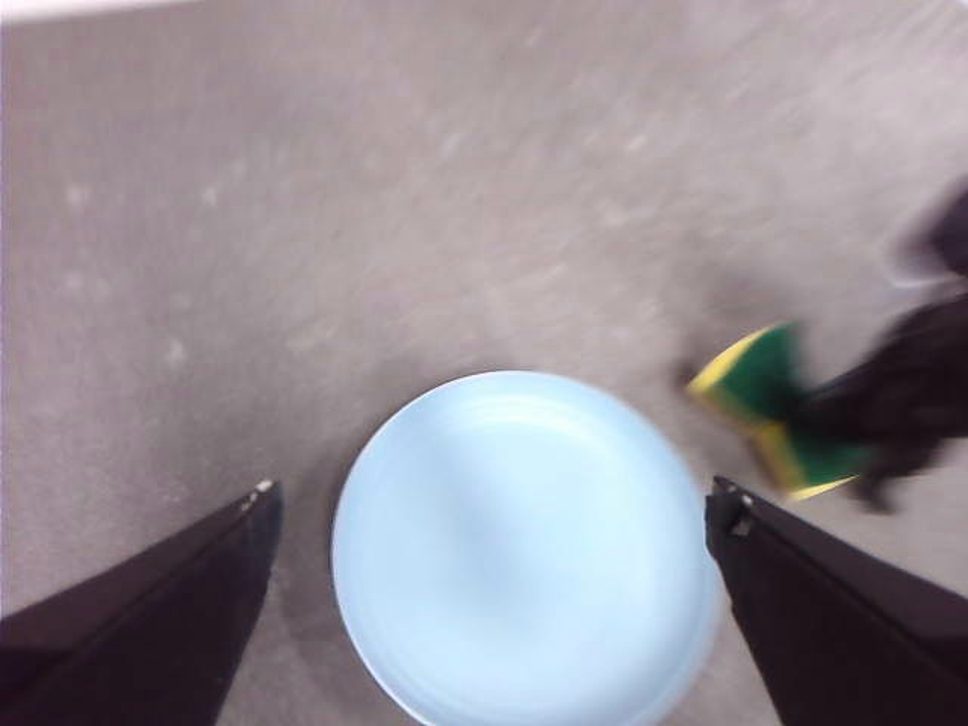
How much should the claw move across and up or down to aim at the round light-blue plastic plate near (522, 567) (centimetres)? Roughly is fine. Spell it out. one centimetre to the right / sixteen centimetres down
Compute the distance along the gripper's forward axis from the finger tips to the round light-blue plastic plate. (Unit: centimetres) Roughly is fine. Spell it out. nineteen centimetres
